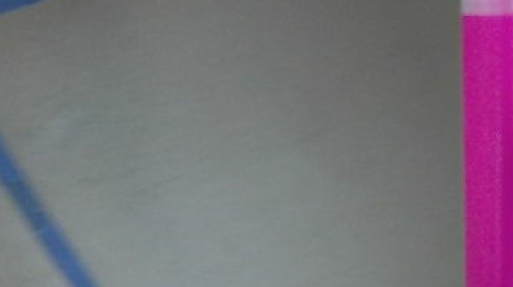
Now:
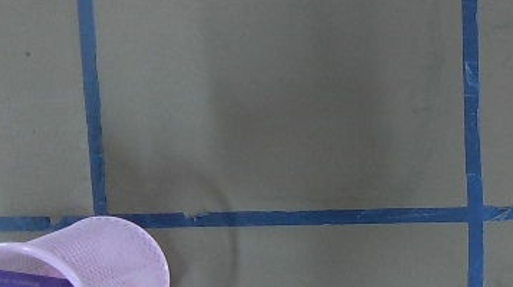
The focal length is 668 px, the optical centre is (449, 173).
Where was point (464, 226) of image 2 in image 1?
out of view
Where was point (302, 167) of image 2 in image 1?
out of view
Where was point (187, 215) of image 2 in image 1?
out of view
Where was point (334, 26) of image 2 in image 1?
out of view
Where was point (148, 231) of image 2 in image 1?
out of view
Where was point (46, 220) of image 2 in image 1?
out of view
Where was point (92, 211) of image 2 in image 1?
out of view
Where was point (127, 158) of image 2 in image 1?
out of view
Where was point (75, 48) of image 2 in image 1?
out of view
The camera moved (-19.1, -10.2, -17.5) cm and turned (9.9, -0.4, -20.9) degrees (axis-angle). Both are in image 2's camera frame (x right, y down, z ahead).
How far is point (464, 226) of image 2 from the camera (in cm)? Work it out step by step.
In image 1: out of view, so can't triangulate
Depth ≈ 44.1 cm
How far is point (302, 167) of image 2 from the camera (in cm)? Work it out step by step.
In image 1: out of view, so can't triangulate
Depth ≈ 43.7 cm
